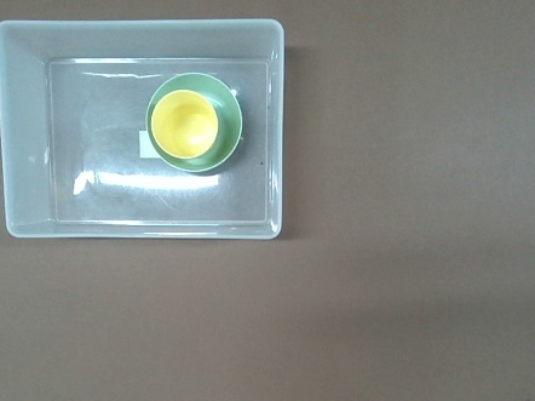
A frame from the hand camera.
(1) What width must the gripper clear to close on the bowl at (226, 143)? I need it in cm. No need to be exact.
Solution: That'd be about 12 centimetres.
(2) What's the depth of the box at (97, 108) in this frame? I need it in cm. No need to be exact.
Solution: The camera is 62 centimetres from the box at (97, 108).
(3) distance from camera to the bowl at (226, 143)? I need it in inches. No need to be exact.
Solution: 23 inches from the camera.
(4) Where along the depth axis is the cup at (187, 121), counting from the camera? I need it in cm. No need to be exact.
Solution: Maybe 56 centimetres.
